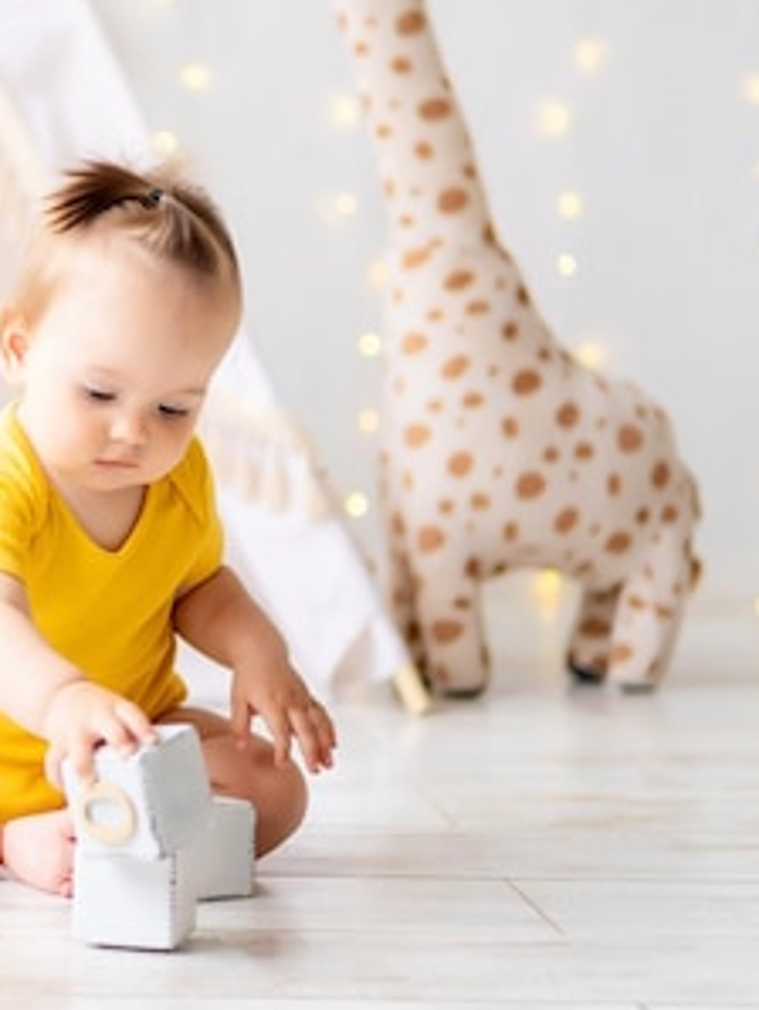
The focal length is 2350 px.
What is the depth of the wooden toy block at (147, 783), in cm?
130.2
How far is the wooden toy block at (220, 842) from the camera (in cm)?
147.4
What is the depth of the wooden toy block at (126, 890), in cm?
132.6
